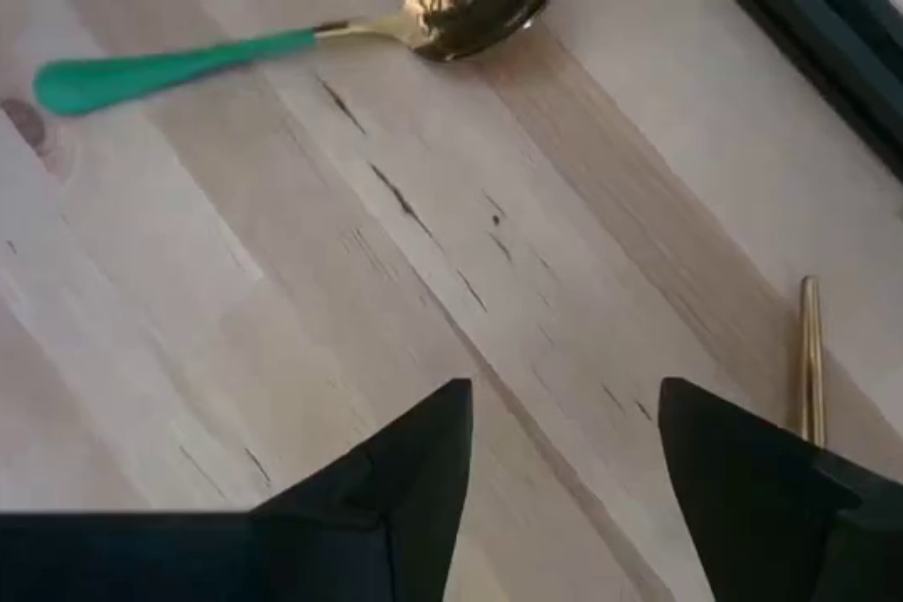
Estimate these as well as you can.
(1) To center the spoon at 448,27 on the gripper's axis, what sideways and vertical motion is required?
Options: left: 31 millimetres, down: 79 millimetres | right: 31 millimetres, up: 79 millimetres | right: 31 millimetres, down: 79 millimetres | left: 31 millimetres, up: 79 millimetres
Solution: left: 31 millimetres, up: 79 millimetres
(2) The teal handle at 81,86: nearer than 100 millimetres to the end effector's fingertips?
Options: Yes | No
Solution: No
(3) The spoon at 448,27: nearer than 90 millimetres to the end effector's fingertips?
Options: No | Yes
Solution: No
